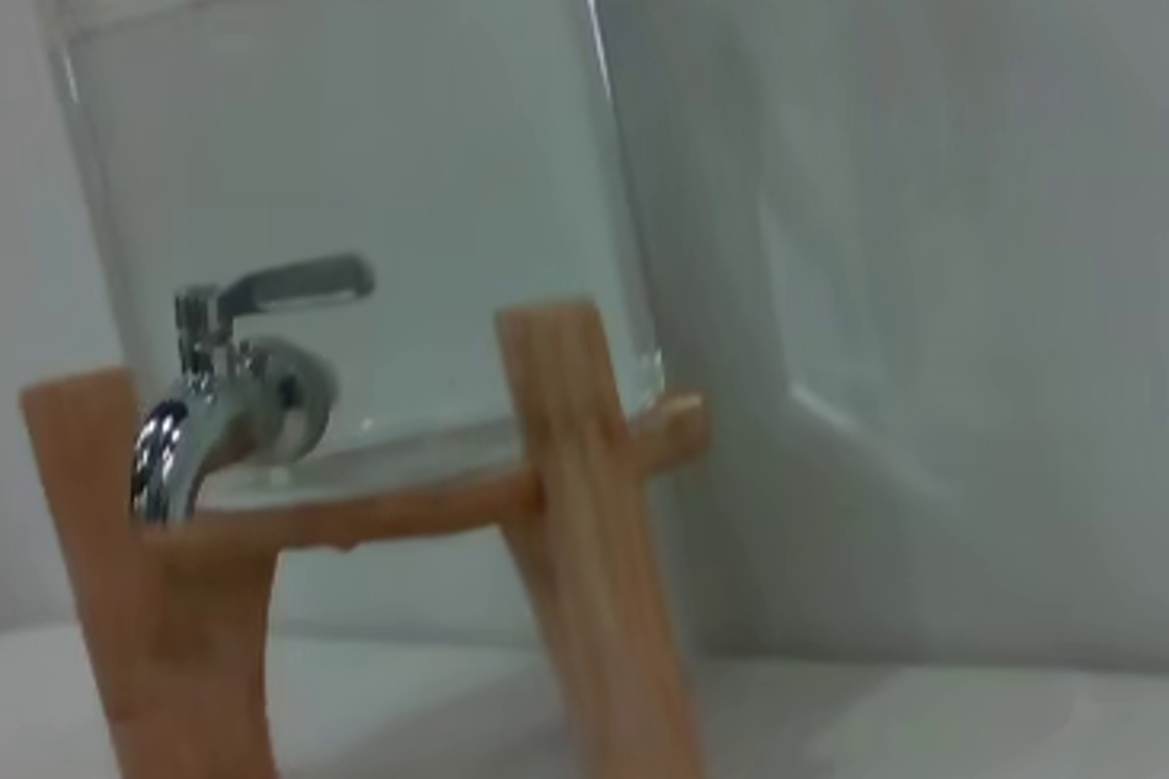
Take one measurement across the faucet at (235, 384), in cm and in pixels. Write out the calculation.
Physical size ≈ 4.0 cm
Edges: (184, 371), (329, 410)
Apparent size = √((329 - 184)² + (410 - 371)²) = 150 px
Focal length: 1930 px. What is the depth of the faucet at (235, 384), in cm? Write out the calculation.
Distance = focal length · physical size / apparent size = 1930 · 4.0 / 150 = 51.5 cm
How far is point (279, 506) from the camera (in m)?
0.513
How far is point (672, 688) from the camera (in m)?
0.493
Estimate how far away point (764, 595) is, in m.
0.662
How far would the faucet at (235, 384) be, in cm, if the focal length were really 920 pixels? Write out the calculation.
Distance = focal length · physical size / apparent size = 920 · 4.0 / 150 = 24.5 cm
